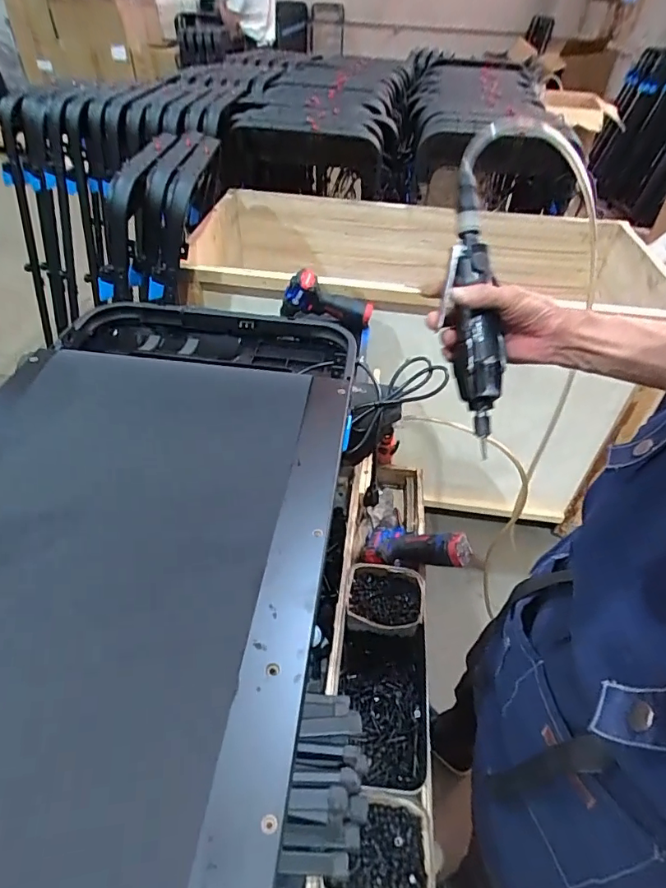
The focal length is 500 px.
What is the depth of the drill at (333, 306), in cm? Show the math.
Opposite edges: (284, 290), (373, 309)
Real span ≈ 21.4 cm
Apparent span = √((373 - 284)² + (309 - 290)²) = 91 px
Distance = focal length × real span / apparent span = 500 × 21.4 / 91 = 117.6 cm
